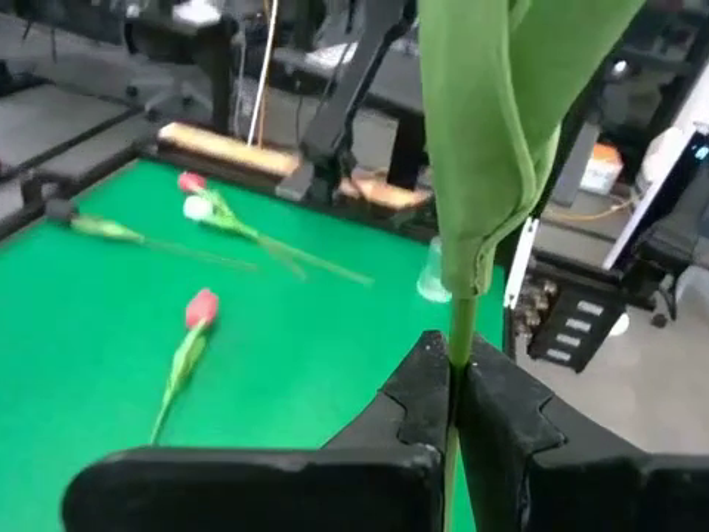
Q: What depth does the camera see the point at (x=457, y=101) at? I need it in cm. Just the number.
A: 7
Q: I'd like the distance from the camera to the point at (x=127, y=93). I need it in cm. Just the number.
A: 299
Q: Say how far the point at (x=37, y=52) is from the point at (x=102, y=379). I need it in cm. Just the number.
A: 348
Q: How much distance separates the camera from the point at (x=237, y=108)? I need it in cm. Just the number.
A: 282
